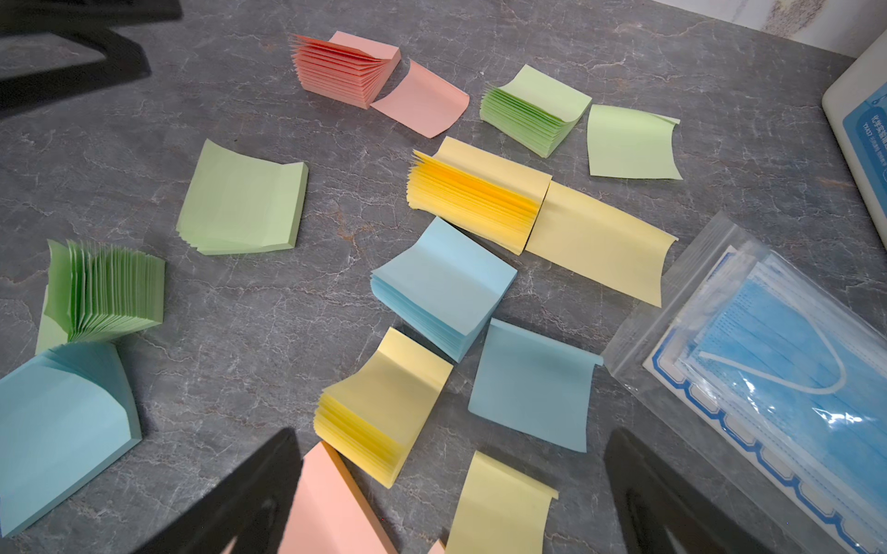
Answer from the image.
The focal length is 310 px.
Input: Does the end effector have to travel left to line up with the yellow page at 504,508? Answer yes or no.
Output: no
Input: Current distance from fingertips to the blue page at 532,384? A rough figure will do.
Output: 13 cm
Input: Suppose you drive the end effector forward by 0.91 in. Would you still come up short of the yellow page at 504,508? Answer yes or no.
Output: yes
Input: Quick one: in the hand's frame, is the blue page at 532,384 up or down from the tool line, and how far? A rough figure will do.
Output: 7 cm down
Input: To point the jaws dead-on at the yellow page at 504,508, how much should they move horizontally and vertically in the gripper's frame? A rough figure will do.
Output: 3 cm right, 12 cm down
